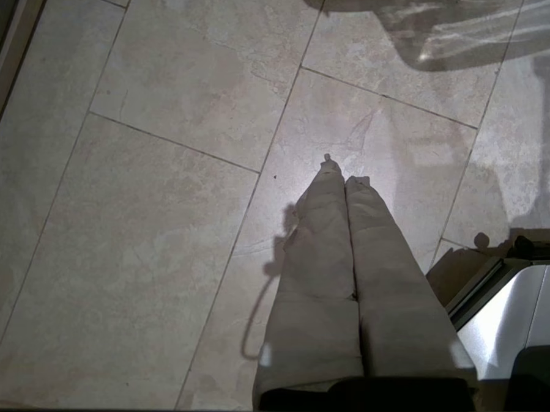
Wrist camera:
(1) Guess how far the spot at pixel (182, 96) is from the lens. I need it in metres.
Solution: Around 0.738 metres.
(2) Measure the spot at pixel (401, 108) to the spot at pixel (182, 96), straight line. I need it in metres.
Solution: 0.396 metres or so.
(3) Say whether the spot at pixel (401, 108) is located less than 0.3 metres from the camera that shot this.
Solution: No.
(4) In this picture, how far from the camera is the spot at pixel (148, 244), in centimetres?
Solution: Maybe 73.8 centimetres.
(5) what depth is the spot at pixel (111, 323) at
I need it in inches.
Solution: Close to 29.2 inches.
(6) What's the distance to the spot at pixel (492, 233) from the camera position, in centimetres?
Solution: Somewhere near 67.4 centimetres.
